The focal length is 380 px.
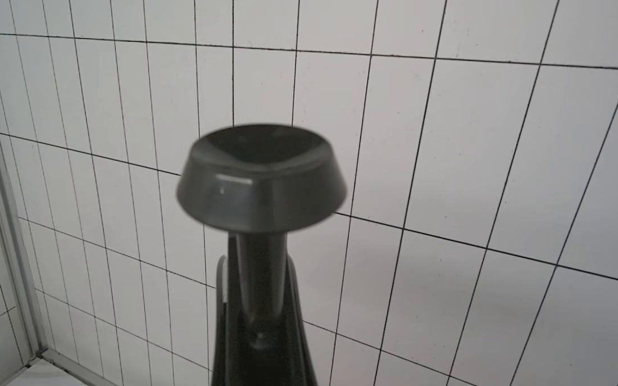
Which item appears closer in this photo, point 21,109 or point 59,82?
point 59,82

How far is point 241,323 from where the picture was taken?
91 mm

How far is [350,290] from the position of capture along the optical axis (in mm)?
468

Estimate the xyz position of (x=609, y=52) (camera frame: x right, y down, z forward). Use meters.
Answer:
(0.223, -0.097, 0.317)

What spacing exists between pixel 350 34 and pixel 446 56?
0.089 metres

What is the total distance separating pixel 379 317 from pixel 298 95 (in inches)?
10.29

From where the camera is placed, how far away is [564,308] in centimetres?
38.3

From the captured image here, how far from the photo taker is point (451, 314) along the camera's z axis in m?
0.428

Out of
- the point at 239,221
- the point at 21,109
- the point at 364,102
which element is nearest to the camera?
the point at 239,221

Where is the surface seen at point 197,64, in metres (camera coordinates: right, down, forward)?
(-0.137, -0.145, 0.453)

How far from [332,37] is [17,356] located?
933 millimetres

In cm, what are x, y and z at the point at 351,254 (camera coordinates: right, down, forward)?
(4.8, 6.9, 45.2)

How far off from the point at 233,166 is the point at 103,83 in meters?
0.549

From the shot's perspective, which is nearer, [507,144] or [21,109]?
[507,144]

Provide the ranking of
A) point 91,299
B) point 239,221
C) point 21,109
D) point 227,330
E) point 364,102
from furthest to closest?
point 91,299, point 21,109, point 364,102, point 227,330, point 239,221

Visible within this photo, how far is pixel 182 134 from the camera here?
49.3 centimetres

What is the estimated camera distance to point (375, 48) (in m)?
0.375

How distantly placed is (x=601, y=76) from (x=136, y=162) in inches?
20.91

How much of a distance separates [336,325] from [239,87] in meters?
0.304

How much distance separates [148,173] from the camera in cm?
54.0

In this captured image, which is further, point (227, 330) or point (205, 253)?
point (205, 253)

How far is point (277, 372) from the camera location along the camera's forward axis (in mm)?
85

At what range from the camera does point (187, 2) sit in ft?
1.422
